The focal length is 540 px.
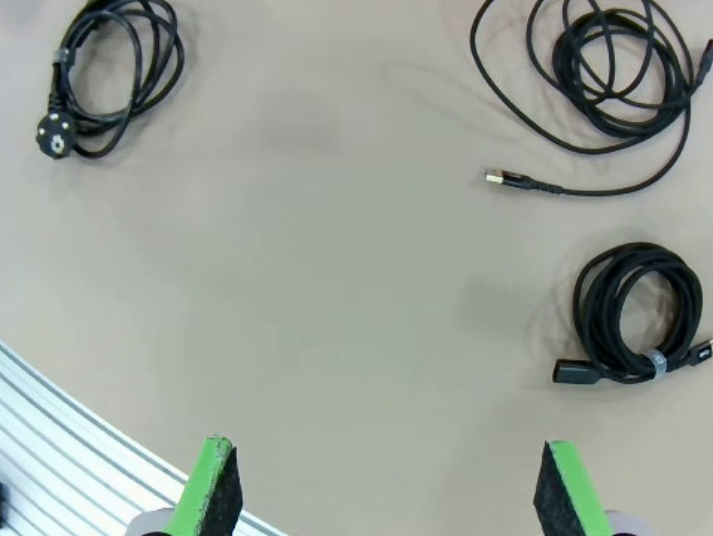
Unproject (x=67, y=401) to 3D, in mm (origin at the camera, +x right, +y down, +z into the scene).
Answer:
(-326, 143, 533)

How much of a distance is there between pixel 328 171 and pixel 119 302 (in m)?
0.190

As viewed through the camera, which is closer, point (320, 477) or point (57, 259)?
point (320, 477)

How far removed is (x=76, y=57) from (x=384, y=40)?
0.275 m

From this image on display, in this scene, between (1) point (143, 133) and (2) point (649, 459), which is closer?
(2) point (649, 459)

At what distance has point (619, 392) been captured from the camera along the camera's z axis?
0.366 m

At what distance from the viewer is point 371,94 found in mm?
398

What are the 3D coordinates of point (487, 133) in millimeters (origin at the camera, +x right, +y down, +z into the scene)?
(98, -102, 390)

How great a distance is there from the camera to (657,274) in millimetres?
373

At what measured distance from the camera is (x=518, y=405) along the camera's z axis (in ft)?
1.214

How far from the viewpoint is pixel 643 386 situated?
14.37 inches

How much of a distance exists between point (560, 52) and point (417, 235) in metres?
0.192

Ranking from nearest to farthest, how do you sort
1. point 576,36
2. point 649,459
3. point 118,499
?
1. point 649,459
2. point 576,36
3. point 118,499

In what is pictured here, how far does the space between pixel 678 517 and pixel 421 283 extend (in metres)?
0.290

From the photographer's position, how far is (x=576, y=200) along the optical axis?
38.1 cm

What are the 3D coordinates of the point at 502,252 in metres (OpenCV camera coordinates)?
(0.105, -0.012, 0.381)

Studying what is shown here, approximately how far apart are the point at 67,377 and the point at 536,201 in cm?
39.5

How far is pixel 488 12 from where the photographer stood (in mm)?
399

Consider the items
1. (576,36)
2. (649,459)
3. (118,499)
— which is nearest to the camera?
(649,459)

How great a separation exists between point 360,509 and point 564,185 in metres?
0.287

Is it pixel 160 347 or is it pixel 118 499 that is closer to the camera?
pixel 160 347

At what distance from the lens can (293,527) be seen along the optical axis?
371 mm

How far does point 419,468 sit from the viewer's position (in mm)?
370
